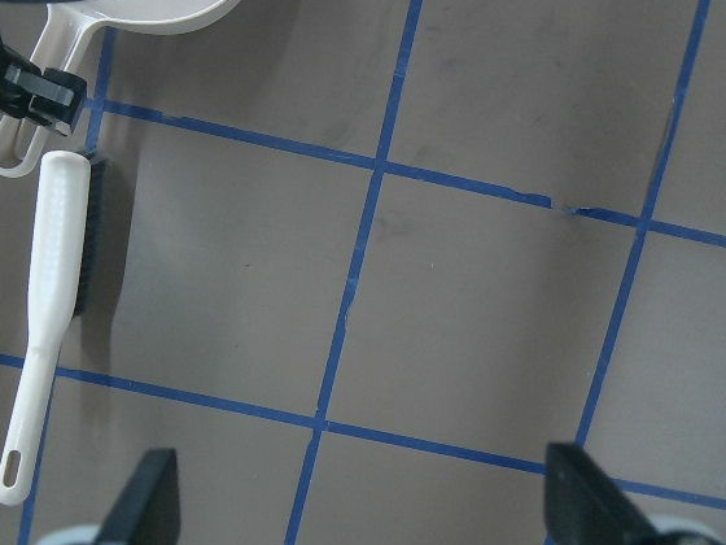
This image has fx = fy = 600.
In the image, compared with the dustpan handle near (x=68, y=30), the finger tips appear lower.
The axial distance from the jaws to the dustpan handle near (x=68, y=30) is 309mm.
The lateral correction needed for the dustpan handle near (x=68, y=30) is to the left.
